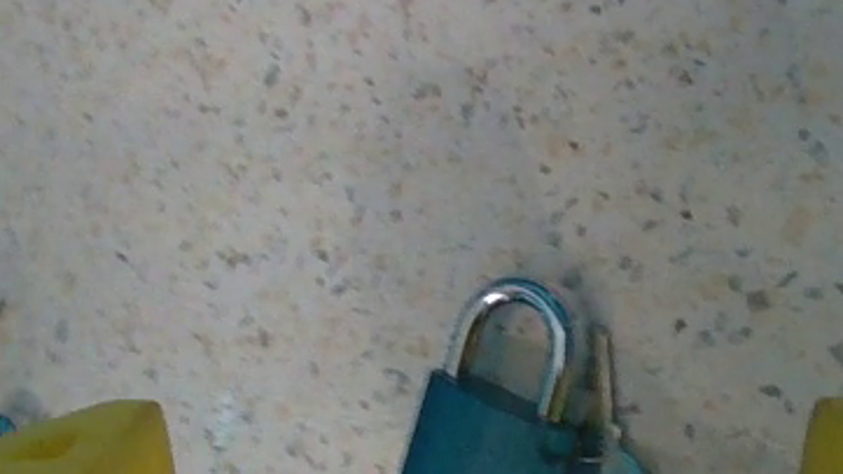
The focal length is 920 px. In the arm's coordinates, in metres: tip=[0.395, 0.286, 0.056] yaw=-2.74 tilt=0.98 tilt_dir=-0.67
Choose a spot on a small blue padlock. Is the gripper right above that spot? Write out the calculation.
Small blue padlock: at (489, 472)
Going straight down, the gripper lands at: (666, 448)
Error right in the picture ~ -0.023 m
Error up in the picture ~ -0.003 m
Picture right, in the arm's axes = (cos(yaw), sin(yaw)) = (cos(-2.74), sin(-2.74)) = (-0.920, -0.391)
Picture up, in the arm's axes = (-sin(yaw), cos(yaw)) = (0.391, -0.920)
Move = error right * picture right + error up * picture up = -0.023 * (-0.920, -0.391) + (-0.003) * (0.391, -0.920) = (0.020, 0.012) m
Target = tip + move = (0.395, 0.286) + (0.020, 0.012) = (0.415, 0.298) m
Length of the move = sqrt(0.020**2 + 0.012**2) = 0.023 m
Lined up (within 0.02 m)? 0.023 >= 0.02, so no
